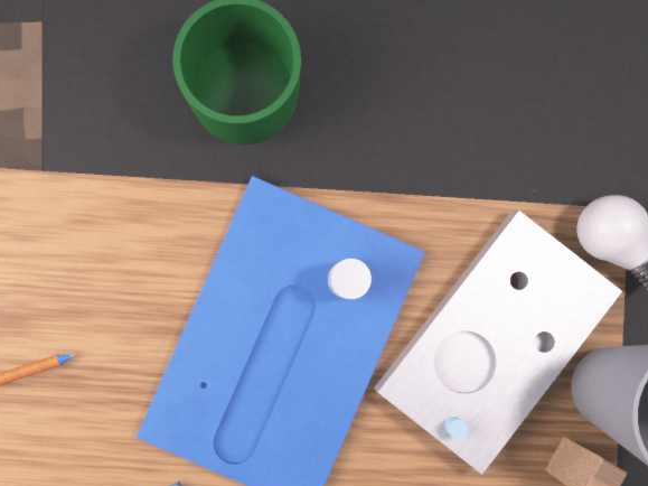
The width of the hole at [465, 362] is 4.7 cm.
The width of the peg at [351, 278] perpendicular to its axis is 2.8 cm.
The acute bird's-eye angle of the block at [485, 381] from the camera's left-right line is 52 deg.
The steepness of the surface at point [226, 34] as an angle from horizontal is 89 deg.
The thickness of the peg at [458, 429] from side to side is 1.4 cm.
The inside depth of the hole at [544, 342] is 1.5 cm.
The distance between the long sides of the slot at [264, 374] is 3.3 cm.
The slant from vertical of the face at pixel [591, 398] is 7 deg.
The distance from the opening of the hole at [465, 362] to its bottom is 0.7 cm.
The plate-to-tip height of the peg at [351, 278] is 3.9 cm.
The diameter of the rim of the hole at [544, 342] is 1.6 cm.
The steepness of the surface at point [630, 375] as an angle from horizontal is 83 deg.
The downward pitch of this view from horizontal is 85 deg.
